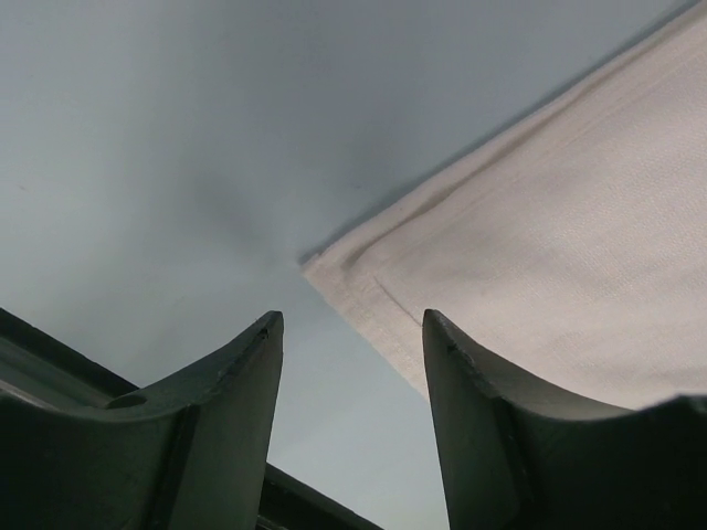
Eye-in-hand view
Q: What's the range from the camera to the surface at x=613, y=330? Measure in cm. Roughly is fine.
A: The surface at x=613, y=330 sits about 19 centimeters away.
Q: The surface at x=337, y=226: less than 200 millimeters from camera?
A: Yes.
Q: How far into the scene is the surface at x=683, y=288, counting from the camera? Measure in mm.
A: About 177 millimeters from the camera.
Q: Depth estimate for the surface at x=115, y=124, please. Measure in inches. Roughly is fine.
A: 5 inches from the camera.
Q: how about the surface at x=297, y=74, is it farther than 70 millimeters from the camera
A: Yes.
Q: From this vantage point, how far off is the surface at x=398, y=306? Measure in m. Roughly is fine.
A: Its depth is about 0.18 meters.
